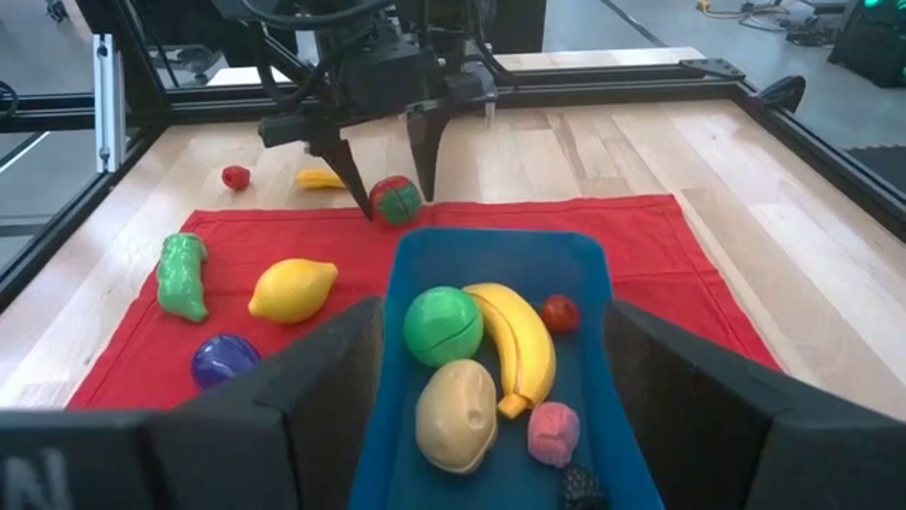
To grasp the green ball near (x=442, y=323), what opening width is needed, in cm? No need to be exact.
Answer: Something like 5 cm.
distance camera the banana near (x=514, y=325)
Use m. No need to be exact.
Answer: I'd say 0.28 m.
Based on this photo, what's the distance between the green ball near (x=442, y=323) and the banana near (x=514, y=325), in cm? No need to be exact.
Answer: My estimate is 5 cm.
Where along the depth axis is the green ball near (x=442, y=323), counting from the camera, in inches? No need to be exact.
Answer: Depth: 10 in.
